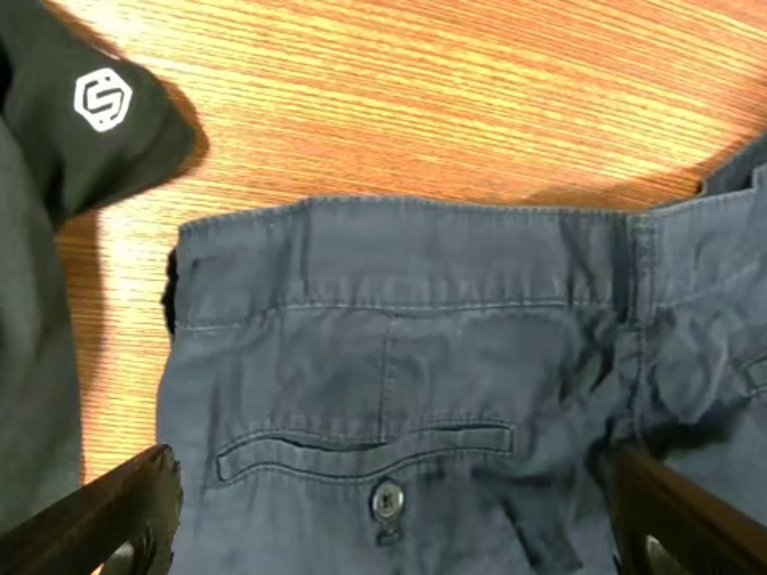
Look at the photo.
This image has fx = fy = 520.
For the gripper to distance itself from the small white label, does it need to move left or right?
=> right
Is the cloth at pixel (432,348) to the right or left of the gripper in the image?
=> right
Up or down: which image direction moves the gripper away from the small white label?
=> down
On screen, must the small white label move down or up to reach the cloth at pixel (432,348)?
=> down
